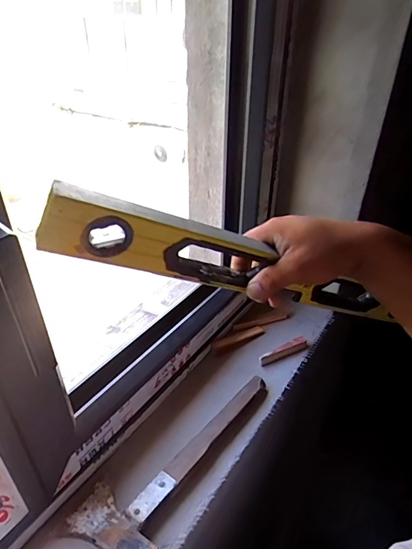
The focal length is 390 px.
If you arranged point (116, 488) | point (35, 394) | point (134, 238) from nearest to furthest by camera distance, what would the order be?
point (134, 238) < point (35, 394) < point (116, 488)

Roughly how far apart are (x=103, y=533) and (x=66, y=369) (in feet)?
1.045

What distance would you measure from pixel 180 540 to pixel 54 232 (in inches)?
15.74

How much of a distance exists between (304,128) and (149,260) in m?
0.438

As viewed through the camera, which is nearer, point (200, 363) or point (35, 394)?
point (35, 394)

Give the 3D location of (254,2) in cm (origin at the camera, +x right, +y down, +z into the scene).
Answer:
(6.6, -37.0, 55.6)

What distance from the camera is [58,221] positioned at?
0.320 m

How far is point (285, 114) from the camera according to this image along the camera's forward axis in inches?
26.10

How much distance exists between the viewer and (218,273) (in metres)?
0.426

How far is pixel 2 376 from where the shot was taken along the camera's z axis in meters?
0.364

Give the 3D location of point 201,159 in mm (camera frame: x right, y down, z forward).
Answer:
(-10, -245, 851)

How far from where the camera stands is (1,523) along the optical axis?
0.435 meters

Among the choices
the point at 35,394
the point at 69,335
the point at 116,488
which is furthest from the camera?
the point at 69,335

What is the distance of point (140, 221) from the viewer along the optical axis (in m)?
0.345

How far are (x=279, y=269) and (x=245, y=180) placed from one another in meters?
0.330

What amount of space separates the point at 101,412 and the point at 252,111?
0.505 meters

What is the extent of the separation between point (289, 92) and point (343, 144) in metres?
0.123

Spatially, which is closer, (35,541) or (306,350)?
(35,541)

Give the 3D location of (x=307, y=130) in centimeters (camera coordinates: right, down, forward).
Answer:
(17.2, -24.2, 68.0)

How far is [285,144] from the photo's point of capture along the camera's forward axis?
69.6 centimetres

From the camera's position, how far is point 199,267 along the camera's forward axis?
1.379 feet

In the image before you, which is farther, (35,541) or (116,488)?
(116,488)

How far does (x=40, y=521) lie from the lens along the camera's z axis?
471mm
